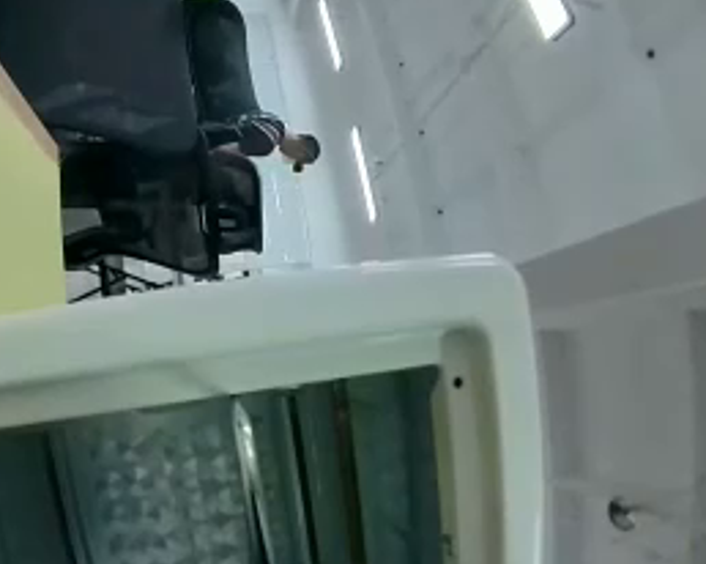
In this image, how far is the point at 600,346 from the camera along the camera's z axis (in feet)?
9.555

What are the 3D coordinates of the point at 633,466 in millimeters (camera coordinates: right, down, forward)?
(2054, 1202, 2585)

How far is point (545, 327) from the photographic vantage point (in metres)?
3.374

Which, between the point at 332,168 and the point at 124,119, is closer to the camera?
the point at 124,119

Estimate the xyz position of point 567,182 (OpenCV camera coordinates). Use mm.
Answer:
(1643, -791, 3154)

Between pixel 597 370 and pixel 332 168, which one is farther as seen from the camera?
pixel 332 168

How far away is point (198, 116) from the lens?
0.919 metres

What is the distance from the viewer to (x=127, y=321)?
8.4cm

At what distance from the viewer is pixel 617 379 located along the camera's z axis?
2.772m

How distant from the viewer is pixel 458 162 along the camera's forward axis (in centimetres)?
431.9

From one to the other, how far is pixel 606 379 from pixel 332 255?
357.4cm

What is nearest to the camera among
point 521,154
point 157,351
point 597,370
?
point 157,351

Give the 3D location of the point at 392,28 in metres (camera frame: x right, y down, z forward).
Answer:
(0.556, -3.055, 4.866)

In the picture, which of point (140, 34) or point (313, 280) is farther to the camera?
point (140, 34)

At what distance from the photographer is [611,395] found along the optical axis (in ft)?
9.195

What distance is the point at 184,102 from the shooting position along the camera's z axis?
33.14 inches

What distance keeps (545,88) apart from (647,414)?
2479 mm

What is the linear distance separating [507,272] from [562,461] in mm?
3780

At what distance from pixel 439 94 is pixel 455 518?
4.824m

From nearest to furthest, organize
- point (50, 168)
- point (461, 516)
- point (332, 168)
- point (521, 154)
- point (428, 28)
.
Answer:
point (461, 516) < point (50, 168) < point (521, 154) < point (428, 28) < point (332, 168)

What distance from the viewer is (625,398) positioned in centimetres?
269.1

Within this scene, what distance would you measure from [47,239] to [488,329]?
0.482 m

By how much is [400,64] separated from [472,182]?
1844 mm
